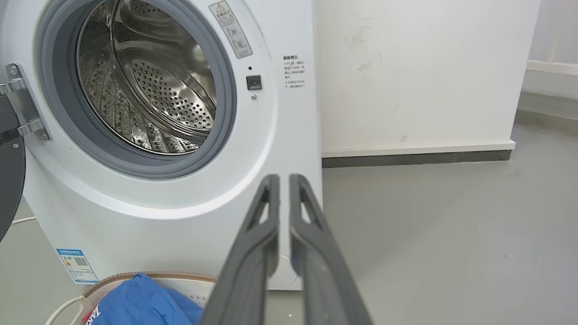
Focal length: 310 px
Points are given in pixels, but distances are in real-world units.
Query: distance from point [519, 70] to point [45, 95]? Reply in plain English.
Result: The Euclidean distance from point [519, 70] to point [45, 95] measures 124.5 centimetres.
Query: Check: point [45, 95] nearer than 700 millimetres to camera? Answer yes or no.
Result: yes
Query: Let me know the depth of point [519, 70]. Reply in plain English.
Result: From the lens, point [519, 70] is about 98.1 centimetres away.
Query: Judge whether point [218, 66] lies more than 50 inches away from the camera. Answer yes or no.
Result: no
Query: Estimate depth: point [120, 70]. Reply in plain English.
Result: From the viewpoint of this photo, point [120, 70] is 86.8 centimetres away.
